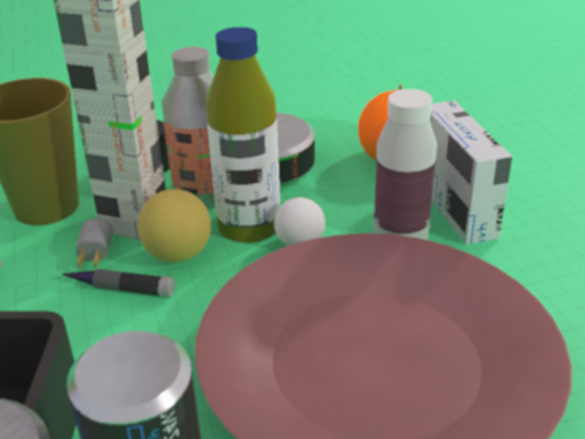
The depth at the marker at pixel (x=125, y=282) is 55.9 centimetres.
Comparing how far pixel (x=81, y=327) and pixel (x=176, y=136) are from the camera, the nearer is pixel (x=81, y=327).
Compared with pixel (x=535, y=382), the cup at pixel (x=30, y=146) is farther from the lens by 12.1 centimetres.
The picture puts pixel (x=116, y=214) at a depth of 61.4 centimetres.
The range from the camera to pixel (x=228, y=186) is 58.9 centimetres.
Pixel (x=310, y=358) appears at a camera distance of 50.4 centimetres.
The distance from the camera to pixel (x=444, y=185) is 62.8 centimetres.
